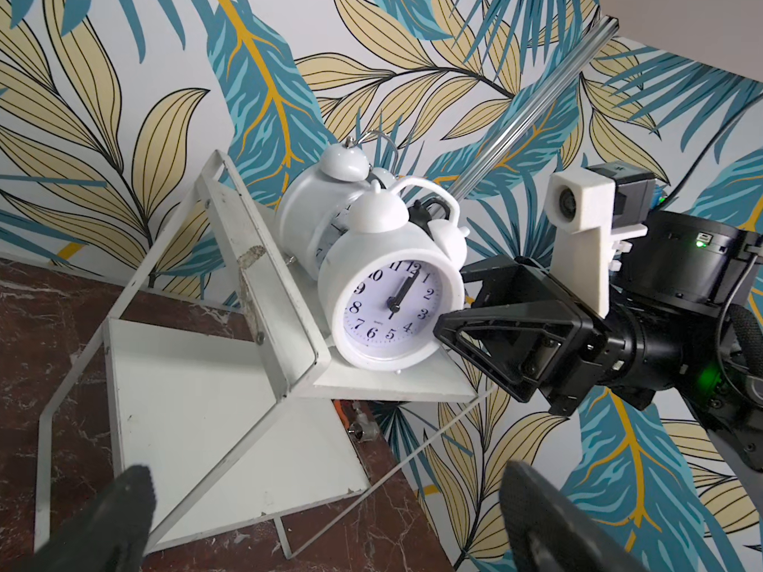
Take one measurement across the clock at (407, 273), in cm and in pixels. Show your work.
True span ~ 9.2 cm
Endpoints: (320, 268), (460, 277)
Apparent span = sqrt((460 - 320)**2 + (277 - 268)**2) = 140 px
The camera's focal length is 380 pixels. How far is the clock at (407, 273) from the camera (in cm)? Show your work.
Depth = focal length * true span / apparent span = 380 * 9.2 / 140 = 25.0 cm
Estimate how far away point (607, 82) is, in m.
0.799
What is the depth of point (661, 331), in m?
0.274
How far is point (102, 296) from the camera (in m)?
0.606
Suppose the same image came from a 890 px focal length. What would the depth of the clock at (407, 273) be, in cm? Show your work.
Depth = focal length * true span / apparent span = 890 * 9.2 / 140 = 58.5 cm
